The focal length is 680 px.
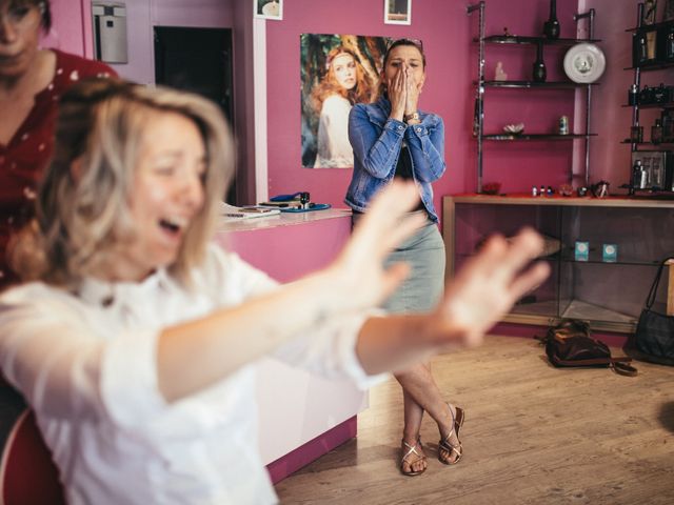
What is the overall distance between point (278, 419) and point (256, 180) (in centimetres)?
238

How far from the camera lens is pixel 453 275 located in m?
4.78

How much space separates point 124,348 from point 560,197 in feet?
14.1

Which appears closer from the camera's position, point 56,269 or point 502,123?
point 56,269

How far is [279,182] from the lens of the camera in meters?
4.60

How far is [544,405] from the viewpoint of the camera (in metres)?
3.36

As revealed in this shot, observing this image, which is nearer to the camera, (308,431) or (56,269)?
(56,269)

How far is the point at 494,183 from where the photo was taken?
477cm

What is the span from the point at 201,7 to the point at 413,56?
2.67 meters

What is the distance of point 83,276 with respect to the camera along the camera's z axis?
861 mm

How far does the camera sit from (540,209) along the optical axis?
181 inches

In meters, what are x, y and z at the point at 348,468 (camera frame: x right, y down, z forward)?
(0.04, 0.87, 2.73)

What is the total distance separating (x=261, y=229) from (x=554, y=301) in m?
2.89

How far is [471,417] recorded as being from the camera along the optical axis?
10.5ft

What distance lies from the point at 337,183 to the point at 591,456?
2.55 m

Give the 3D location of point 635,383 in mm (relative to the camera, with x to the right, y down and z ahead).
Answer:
(1627, 715, 3686)

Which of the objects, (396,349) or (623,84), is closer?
(396,349)

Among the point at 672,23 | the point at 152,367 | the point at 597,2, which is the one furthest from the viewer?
the point at 597,2

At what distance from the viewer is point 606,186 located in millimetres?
4559

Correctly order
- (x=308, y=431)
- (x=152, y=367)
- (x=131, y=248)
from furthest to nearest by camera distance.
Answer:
(x=308, y=431) → (x=131, y=248) → (x=152, y=367)

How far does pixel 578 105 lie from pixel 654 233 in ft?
4.33

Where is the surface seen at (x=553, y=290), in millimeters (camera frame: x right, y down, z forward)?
(1475, 262, 4609)

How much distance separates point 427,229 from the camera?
270cm
